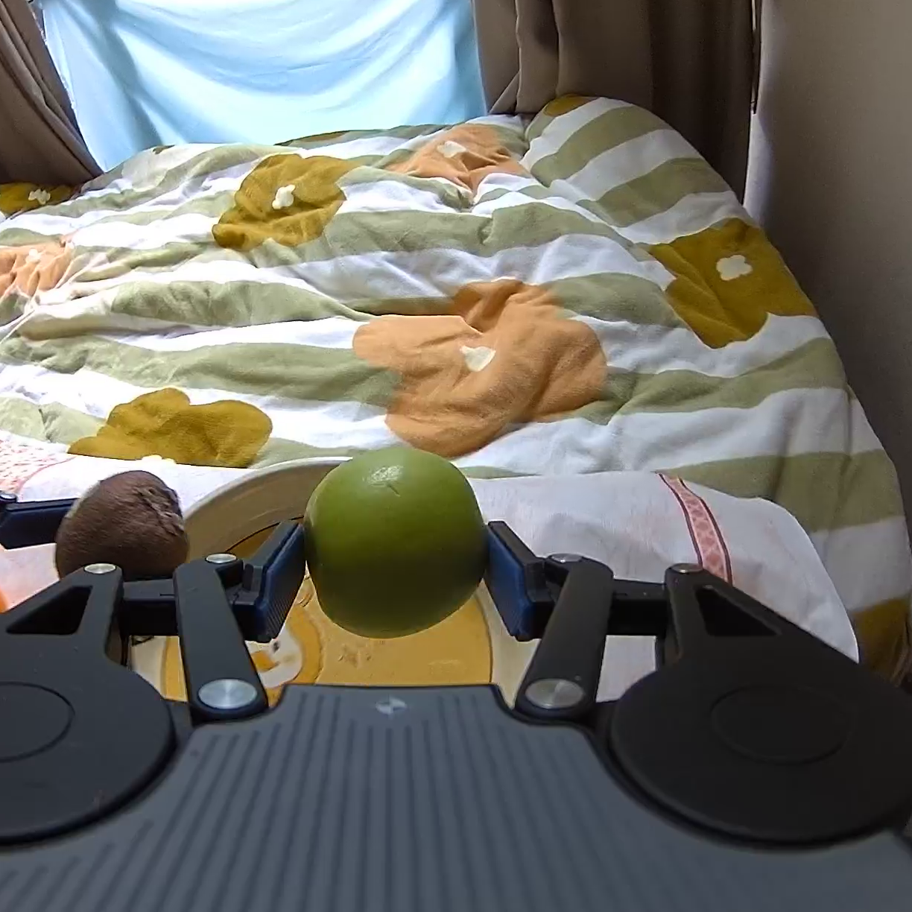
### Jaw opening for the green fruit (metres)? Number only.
0.043

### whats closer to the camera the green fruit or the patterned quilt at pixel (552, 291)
green fruit

